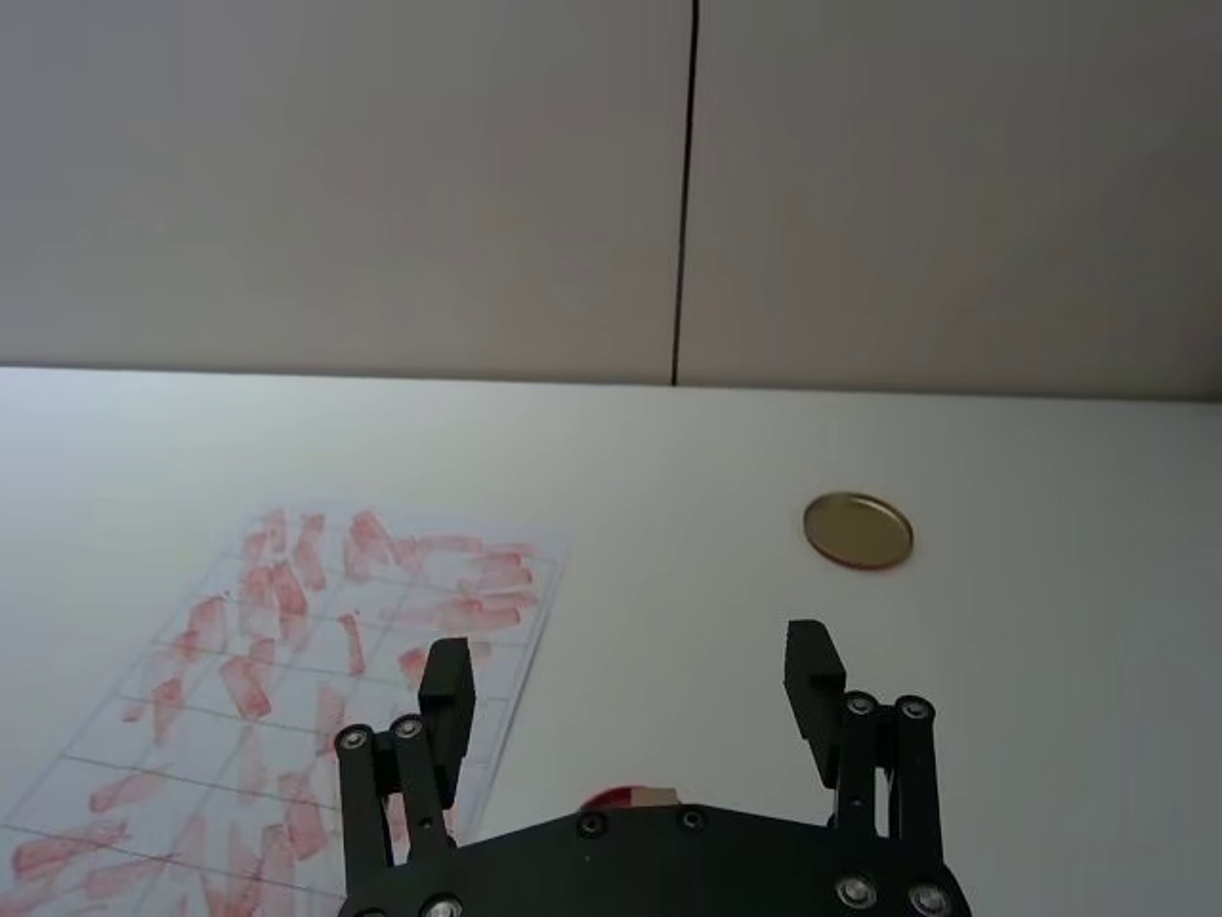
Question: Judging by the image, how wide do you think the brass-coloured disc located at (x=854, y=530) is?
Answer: around 6.2cm

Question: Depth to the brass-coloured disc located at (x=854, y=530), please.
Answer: around 45.3cm

